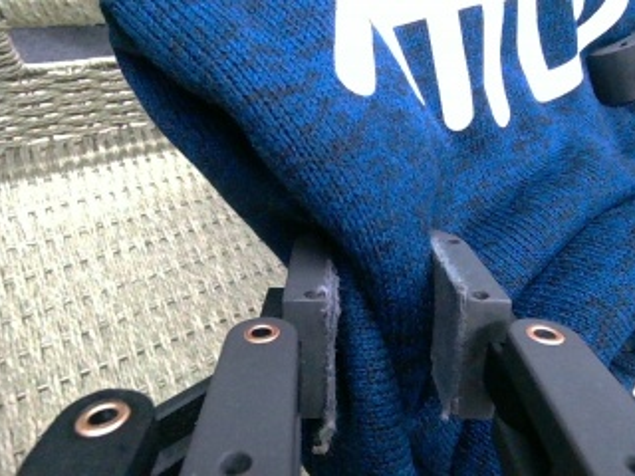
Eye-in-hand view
- What distance separates point (179, 344) from the camera (m)? Format: JSON
- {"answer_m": 0.278}
- How far back from the lens is point (6, 433) (m)? Format: JSON
- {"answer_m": 0.238}
- How far away does point (187, 84) sit from the point where this was shot (m)? Format: JSON
- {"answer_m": 0.081}
- depth of point (312, 427)
I need it in m. Format: JSON
- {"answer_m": 0.081}
- Where along the depth axis is point (389, 246), counting from the camera (m)? Format: JSON
- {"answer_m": 0.088}
- How far away from the viewer does point (395, 449) sit (m)? Format: JSON
- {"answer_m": 0.089}
